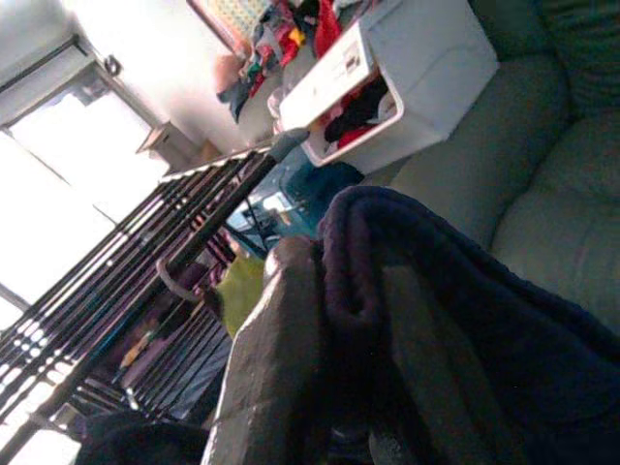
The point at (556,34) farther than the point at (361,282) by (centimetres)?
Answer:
73.9 centimetres
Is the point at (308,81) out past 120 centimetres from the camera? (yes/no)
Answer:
No
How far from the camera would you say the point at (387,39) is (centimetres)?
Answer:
71.5 centimetres
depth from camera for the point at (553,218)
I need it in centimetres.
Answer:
61.4 centimetres
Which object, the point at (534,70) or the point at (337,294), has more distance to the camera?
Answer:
The point at (534,70)
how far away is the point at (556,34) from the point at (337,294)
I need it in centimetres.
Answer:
98.9 centimetres
